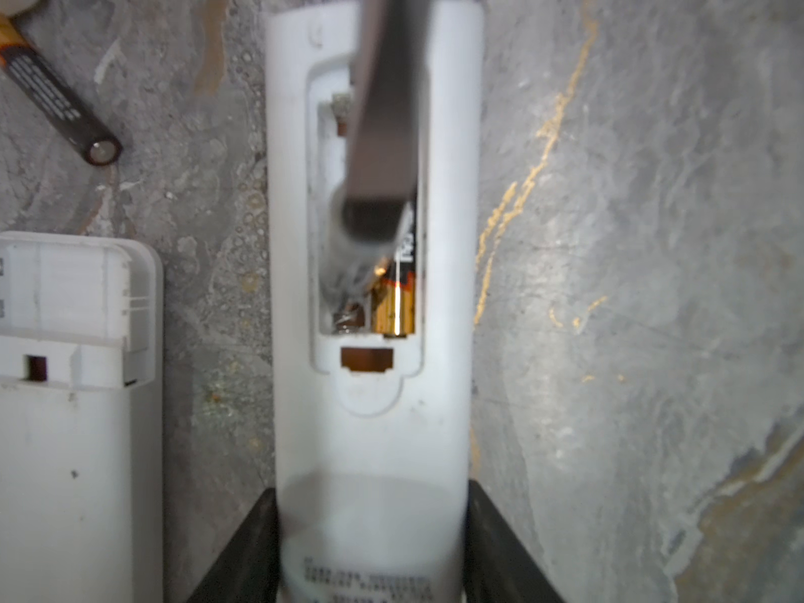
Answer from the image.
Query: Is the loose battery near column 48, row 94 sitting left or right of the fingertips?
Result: Left.
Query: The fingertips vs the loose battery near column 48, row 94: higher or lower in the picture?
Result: Lower.
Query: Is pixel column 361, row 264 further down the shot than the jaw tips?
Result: No.
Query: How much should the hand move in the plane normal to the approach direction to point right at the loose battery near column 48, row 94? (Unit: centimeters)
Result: Left by 8.3 cm, up by 9.6 cm.
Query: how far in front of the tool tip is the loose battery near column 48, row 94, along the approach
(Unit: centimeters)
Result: 4.3 cm.
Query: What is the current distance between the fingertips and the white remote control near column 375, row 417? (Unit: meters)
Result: 0.034 m.
